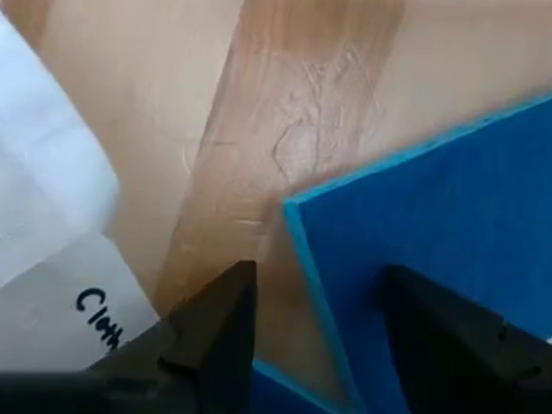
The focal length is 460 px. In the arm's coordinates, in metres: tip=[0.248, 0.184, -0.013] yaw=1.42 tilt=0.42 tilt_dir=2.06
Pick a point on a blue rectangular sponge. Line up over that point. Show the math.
Blue rectangular sponge: at (514, 209)
Going straight down, the gripper lands at: (321, 282)
Gap right in the image ≈ 0.048 m
Gap up in the image ≈ 0.016 m
Image right, in the arm's axes = (cos(yaw), sin(yaw)) = (cos(1.42), sin(1.42)) = (0.150, 0.989)
Image up, in the arm's axes = (-sin(yaw), cos(yaw)) = (-0.989, 0.150)
Move = gap right * image right + gap up * image up = 0.048 * (0.150, 0.989) + 0.016 * (-0.989, 0.150) = (-0.009, 0.050) m
Target = tip + move = (0.248, 0.184) + (-0.009, 0.050) = (0.239, 0.234) m
Length of the move = sqrt((-0.009)^2 + 0.050^2) = 0.051 m
Already lined up (within 0.02 m)? 0.051 >= 0.02, so no
